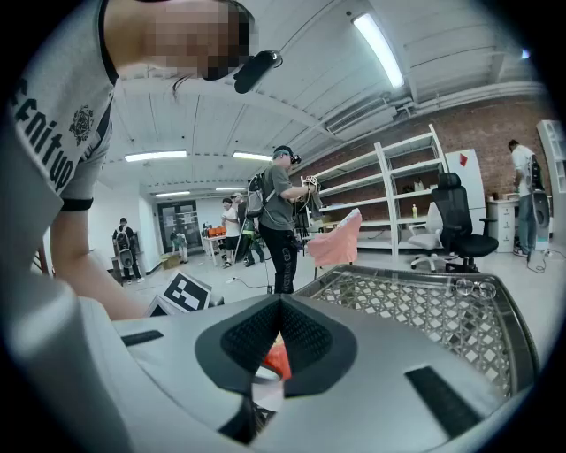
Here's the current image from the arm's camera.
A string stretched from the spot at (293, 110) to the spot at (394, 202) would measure 2.21 m.
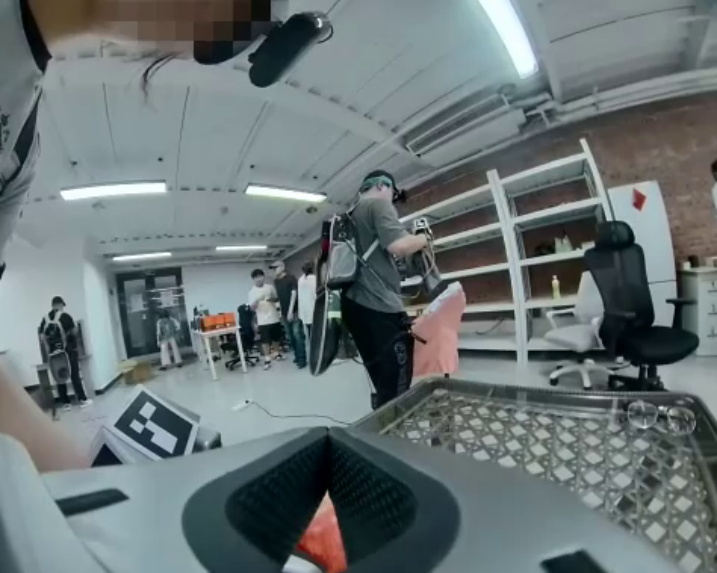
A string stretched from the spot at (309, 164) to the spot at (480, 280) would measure 2.55 m.
